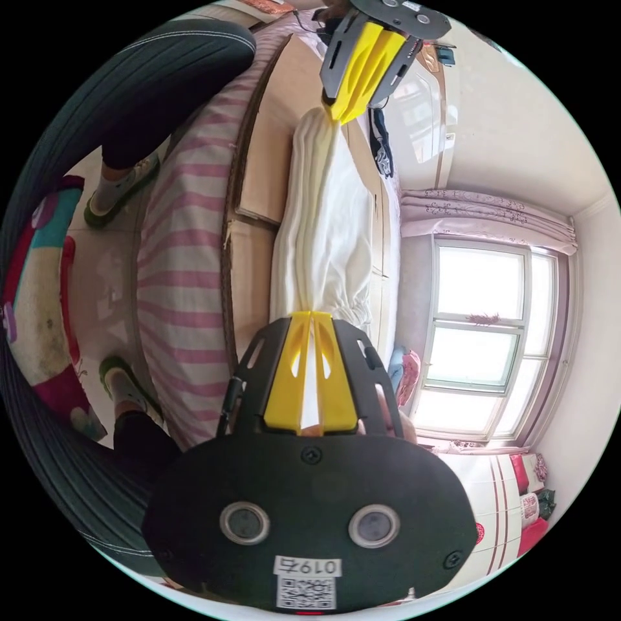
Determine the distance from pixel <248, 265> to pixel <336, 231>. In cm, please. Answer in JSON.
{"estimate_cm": 20.9}
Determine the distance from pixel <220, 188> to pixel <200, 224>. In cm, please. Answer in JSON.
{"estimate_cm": 5.4}
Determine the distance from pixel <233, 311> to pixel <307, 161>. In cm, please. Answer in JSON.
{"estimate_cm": 22.7}
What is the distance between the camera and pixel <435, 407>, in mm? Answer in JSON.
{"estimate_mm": 3187}
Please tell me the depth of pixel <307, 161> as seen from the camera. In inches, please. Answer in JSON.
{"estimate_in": 7.8}
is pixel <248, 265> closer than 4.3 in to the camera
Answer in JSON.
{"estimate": false}
